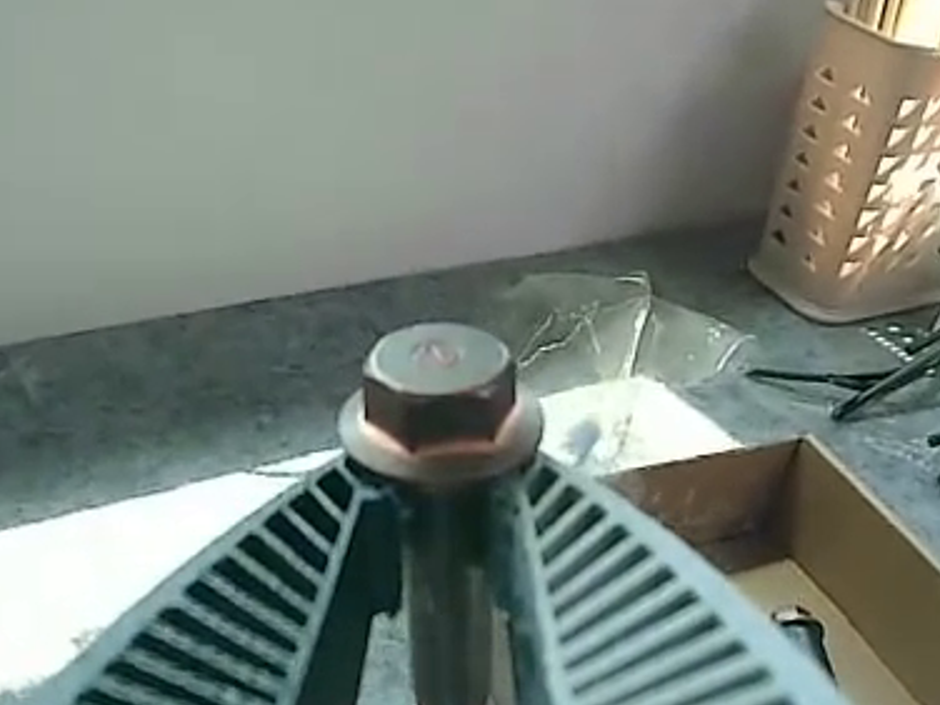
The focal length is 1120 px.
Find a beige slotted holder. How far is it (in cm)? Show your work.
Location: (886, 113)
Edges: (833, 322), (919, 45)
Size in the image = sqrt((919 - 833)**2 + (322 - 45)**2) = 290 px
Physical size ~ 15.5 cm
Depth = focal length * physical size / size in the image = 1120 * 15.5 / 290 = 59.9 cm
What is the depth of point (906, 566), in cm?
40.0
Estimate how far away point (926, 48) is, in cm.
54.2
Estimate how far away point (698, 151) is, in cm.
66.7
